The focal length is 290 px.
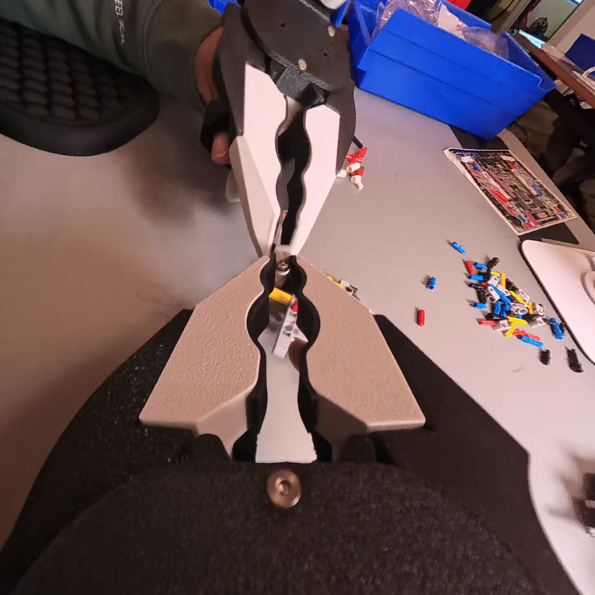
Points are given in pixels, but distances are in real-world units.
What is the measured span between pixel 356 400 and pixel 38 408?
157 mm

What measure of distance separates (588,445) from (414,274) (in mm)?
191

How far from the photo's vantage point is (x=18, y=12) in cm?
21.4

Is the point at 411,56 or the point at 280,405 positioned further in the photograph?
the point at 411,56

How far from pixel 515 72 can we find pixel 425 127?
0.129 metres

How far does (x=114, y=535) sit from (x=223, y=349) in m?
0.043

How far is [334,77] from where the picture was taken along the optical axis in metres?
0.174

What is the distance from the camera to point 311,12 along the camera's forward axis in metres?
0.168

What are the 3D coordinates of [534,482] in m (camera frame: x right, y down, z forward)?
(0.165, 0.129, 0.219)

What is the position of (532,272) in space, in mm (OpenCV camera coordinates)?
(276, -31, 356)

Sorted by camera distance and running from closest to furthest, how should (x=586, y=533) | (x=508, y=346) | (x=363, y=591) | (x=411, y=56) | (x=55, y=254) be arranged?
(x=363, y=591), (x=55, y=254), (x=586, y=533), (x=508, y=346), (x=411, y=56)

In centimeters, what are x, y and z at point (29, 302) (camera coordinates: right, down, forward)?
(-14.9, 0.3, 15.5)

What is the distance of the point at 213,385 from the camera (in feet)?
0.235

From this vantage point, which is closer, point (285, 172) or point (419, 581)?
point (419, 581)

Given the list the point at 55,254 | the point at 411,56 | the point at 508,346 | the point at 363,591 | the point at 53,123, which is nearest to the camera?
the point at 363,591

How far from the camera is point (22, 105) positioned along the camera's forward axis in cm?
19.0

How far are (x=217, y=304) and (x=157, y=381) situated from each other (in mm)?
32

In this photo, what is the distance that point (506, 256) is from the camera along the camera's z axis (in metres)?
0.353

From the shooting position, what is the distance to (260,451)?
16.4 cm

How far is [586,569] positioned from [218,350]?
28.4cm

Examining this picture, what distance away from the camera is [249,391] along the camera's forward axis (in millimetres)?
70

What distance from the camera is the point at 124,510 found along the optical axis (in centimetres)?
4.7

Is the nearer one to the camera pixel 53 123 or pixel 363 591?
pixel 363 591
